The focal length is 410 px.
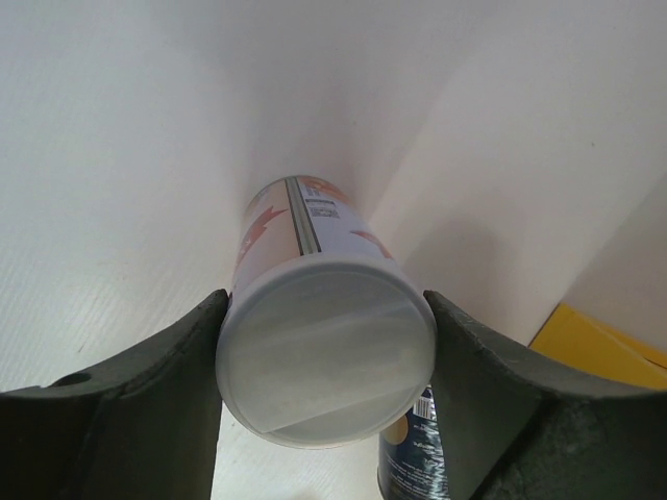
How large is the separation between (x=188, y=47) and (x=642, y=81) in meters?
0.251

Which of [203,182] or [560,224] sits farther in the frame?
[560,224]

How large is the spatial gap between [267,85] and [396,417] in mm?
161

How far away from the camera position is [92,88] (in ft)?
0.612

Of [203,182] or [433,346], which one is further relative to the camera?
[203,182]

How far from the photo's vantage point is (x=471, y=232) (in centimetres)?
24.9

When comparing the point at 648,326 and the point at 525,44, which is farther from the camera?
the point at 648,326

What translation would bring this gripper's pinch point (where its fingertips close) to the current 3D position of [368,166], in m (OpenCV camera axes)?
(0.020, -0.065, 0.073)

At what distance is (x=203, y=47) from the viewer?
188mm

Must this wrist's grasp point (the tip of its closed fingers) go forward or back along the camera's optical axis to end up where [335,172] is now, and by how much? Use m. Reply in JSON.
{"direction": "forward", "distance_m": 0.071}

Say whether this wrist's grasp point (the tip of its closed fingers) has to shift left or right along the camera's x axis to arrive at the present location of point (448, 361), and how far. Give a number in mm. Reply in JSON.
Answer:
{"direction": "right", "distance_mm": 33}

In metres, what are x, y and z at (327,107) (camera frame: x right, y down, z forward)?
(-0.005, -0.073, 0.208)

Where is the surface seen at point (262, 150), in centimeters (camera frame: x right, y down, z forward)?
(-3.9, -5.2, 21.0)

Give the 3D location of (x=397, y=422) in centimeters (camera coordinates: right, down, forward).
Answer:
(3.4, 9.6, 22.5)

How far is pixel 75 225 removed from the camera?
20.8 centimetres

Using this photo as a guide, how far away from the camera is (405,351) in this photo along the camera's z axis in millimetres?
118

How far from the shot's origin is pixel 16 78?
0.180m

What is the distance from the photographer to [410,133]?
0.722ft

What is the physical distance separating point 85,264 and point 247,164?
0.337 feet

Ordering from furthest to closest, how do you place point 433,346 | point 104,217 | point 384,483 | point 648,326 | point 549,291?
point 648,326 → point 549,291 → point 384,483 → point 104,217 → point 433,346

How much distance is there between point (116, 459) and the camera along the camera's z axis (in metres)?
0.064

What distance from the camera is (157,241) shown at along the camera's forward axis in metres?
0.218

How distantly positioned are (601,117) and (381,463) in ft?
0.818

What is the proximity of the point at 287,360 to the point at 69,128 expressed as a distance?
16.4cm

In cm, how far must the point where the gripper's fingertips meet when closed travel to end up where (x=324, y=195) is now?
5.9

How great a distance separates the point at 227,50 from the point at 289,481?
29.0 cm

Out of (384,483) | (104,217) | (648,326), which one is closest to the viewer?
(104,217)
